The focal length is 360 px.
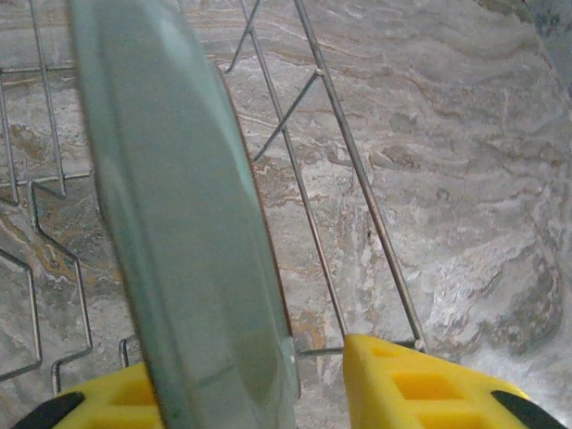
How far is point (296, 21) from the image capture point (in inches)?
13.62

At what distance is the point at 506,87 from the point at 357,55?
18.5 centimetres

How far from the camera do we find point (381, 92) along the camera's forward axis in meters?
0.350

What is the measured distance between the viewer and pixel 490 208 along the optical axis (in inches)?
13.63

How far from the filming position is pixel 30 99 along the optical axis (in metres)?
0.255

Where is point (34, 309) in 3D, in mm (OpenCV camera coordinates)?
(-154, 59, 218)

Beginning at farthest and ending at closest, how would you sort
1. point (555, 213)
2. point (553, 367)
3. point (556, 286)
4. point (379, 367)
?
point (555, 213)
point (556, 286)
point (553, 367)
point (379, 367)

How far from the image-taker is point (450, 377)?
0.069m

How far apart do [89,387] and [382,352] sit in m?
0.060

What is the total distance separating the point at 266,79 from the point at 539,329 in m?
0.328

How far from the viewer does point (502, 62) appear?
1.364ft

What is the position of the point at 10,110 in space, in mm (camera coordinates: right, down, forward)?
(-192, -72, 249)

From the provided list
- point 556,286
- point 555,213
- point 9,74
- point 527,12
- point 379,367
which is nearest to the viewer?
point 379,367

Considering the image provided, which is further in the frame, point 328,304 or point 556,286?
point 556,286

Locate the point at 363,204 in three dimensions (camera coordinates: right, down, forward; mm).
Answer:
(66, -9, 308)

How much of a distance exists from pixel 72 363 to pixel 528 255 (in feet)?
1.269

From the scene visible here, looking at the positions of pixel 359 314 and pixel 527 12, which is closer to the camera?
pixel 359 314

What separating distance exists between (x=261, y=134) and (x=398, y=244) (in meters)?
0.146

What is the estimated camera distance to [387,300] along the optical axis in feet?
0.945

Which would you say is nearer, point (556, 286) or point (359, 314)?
point (359, 314)

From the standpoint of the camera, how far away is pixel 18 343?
21.2 cm

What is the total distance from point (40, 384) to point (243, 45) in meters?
0.293

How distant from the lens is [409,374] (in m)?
0.071
